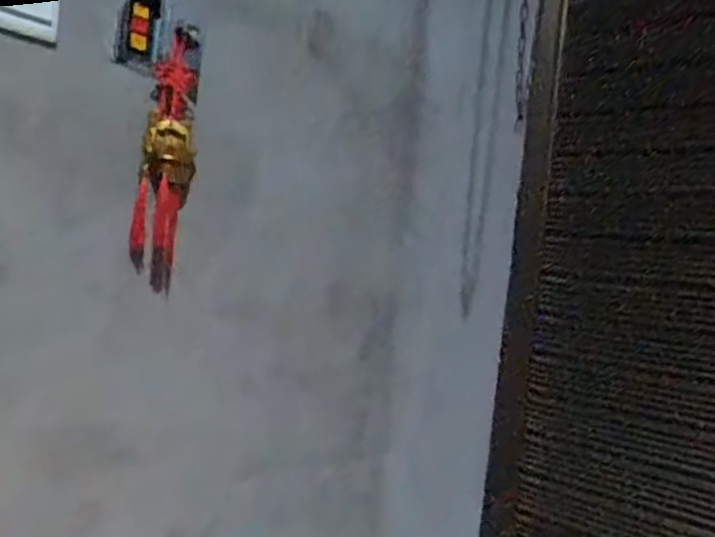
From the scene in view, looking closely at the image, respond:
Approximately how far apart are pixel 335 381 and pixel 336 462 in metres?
0.149

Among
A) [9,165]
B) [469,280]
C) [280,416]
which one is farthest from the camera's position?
[469,280]

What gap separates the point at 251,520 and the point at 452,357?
47.6 cm

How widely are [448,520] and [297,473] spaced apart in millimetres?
425

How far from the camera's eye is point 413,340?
1.384 m

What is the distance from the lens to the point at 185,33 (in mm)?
964

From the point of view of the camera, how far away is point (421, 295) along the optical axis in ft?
4.493

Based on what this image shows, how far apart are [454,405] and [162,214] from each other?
2.371ft

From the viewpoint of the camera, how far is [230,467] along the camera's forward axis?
1.178 meters

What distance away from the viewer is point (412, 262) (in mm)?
1367

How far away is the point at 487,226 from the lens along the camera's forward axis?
138.3cm

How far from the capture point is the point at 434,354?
138.6 cm

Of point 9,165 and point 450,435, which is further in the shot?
point 450,435

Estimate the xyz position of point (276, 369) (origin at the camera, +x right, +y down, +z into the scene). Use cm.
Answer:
(-14.3, 17.7, 123.9)

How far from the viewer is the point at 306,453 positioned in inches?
48.97

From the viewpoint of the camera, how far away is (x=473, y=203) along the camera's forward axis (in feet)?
4.560

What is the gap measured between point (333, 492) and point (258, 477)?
0.158m

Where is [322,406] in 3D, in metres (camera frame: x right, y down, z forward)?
(-0.063, 0.247, 1.261)

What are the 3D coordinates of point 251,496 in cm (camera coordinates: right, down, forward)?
(-18.0, 38.8, 120.3)

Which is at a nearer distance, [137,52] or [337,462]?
[137,52]

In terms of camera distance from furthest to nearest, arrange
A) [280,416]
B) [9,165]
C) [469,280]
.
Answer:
[469,280], [280,416], [9,165]

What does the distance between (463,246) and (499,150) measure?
0.200 metres

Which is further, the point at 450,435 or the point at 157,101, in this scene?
the point at 450,435
